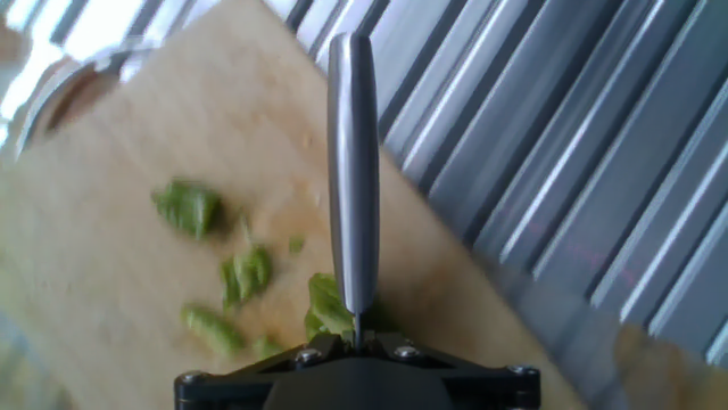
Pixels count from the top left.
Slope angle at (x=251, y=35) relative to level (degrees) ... 2 deg
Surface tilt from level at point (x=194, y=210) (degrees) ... 20 deg
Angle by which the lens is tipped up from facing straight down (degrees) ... 2 deg
